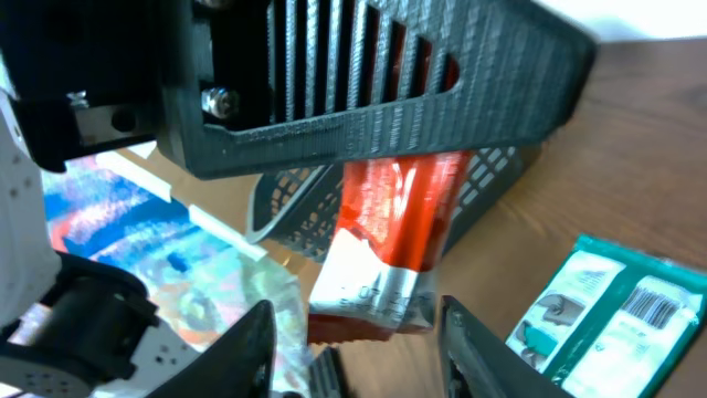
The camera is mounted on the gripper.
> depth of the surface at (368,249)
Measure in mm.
About 84 mm.
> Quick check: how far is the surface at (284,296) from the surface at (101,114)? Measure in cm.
About 102.2 cm.
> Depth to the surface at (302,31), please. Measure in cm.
About 6.7 cm.
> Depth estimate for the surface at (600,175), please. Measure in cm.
About 48.4 cm.
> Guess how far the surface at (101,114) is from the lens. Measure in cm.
About 8.0 cm.
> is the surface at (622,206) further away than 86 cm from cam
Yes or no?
No.
